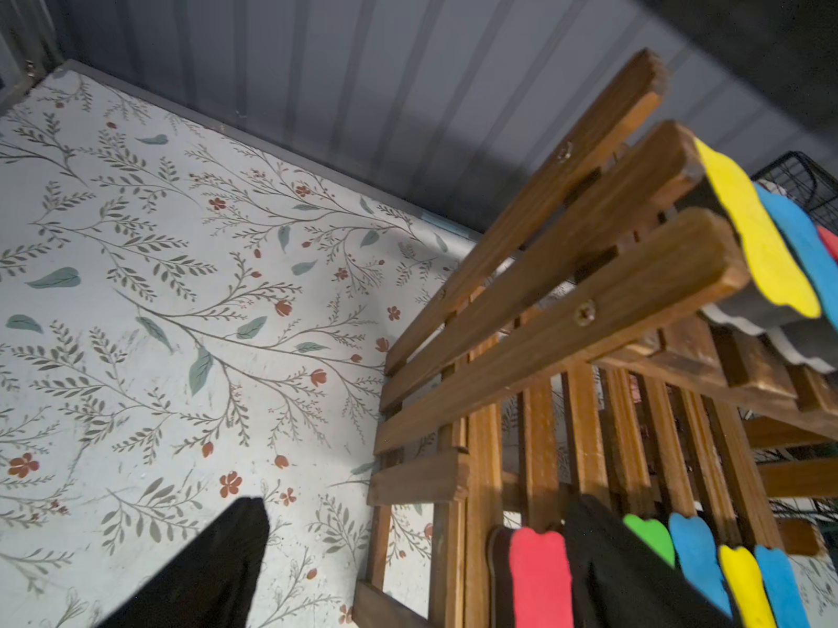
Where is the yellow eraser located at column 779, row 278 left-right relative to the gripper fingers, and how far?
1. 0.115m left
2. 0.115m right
2
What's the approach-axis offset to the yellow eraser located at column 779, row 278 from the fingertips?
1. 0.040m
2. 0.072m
1
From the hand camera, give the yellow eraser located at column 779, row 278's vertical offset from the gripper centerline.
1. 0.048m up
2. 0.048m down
1
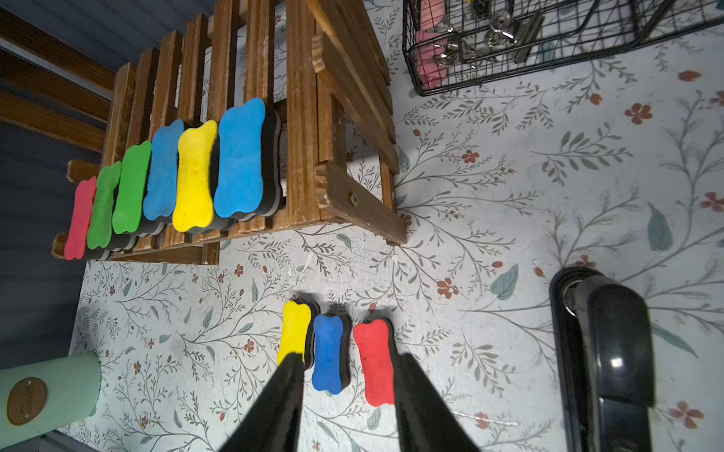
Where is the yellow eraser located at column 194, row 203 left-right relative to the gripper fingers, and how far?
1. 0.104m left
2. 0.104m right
1
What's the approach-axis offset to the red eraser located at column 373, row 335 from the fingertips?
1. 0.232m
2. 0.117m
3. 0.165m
2
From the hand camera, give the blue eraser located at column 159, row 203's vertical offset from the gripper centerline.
0.015m up.
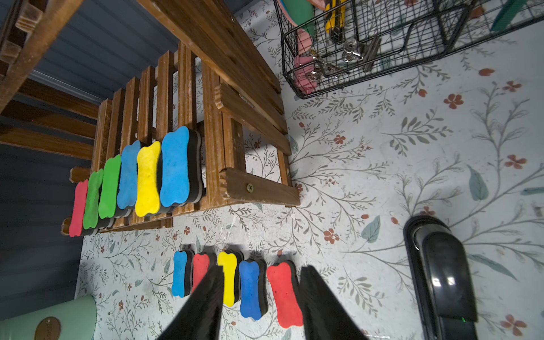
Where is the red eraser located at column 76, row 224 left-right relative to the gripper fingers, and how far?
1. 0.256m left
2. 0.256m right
1
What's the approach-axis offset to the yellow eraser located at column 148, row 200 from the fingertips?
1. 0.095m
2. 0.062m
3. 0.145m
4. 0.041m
1
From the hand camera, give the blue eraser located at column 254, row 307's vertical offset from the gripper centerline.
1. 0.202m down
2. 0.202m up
1
